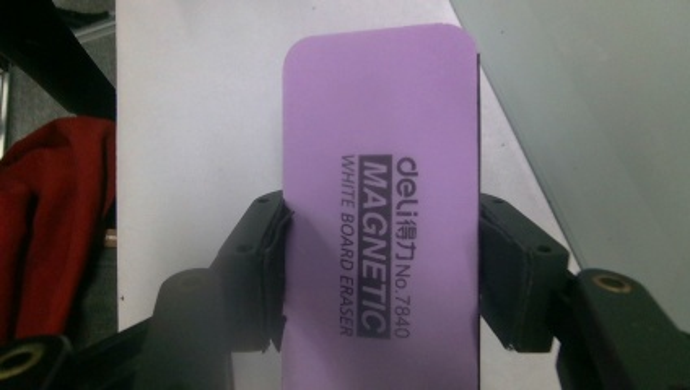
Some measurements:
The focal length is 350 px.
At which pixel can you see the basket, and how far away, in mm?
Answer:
I can't see the basket here.
Please report the distance between the lens and the spot at pixel (121, 259).
Answer:
About 158mm from the camera.
How far is the purple whiteboard eraser at (379, 212) from where the picture was taken?
Answer:
About 87mm.
